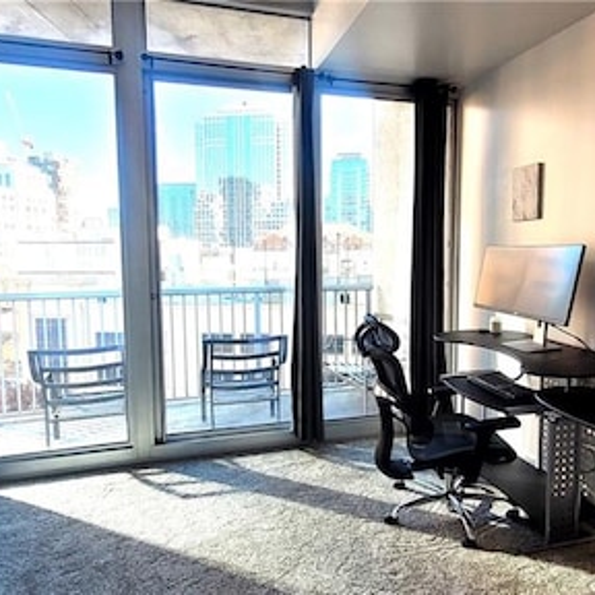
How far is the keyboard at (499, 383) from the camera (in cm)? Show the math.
Edge pixels: (467, 374), (532, 395)
Physical size ~ 33.1 cm
Size in pixels = sqrt((532 - 467)**2 + (395 - 374)**2) = 68 px
Focal length ~ 570 px
Depth = focal length * physical size / size in pixels = 570 * 33.1 / 68 = 277.5 cm
